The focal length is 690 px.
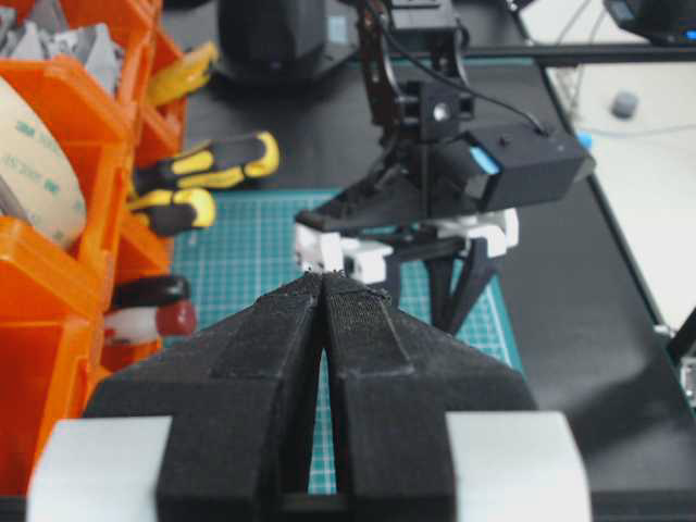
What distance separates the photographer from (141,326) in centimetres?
35.4

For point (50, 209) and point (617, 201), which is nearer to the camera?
point (50, 209)

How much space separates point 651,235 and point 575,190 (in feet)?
3.430

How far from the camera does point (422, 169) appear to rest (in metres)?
0.378

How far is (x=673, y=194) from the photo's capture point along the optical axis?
66.13 inches

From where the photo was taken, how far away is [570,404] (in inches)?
20.25

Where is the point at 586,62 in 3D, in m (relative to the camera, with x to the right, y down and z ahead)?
(0.297, -0.230, 0.816)

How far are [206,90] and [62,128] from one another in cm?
45.6

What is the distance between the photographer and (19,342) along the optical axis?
261 millimetres

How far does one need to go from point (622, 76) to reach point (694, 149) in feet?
1.101

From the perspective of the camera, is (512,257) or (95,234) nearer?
(95,234)

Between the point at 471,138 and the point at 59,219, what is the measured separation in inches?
8.24

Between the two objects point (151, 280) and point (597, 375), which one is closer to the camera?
point (151, 280)

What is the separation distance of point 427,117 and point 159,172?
16.8 cm

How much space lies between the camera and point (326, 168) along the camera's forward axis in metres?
0.679

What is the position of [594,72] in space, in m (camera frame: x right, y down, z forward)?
(0.756, -0.539, 2.015)

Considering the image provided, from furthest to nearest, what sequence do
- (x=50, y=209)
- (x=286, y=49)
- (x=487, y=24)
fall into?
1. (x=487, y=24)
2. (x=286, y=49)
3. (x=50, y=209)

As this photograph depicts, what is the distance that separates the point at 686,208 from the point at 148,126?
153.9 cm

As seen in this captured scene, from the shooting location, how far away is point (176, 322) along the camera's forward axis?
35.2 cm

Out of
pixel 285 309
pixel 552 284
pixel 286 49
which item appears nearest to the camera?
pixel 285 309

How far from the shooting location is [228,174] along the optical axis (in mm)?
422

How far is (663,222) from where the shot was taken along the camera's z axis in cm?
161.5

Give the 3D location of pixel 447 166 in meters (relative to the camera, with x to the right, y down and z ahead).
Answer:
(0.059, -0.047, 0.362)
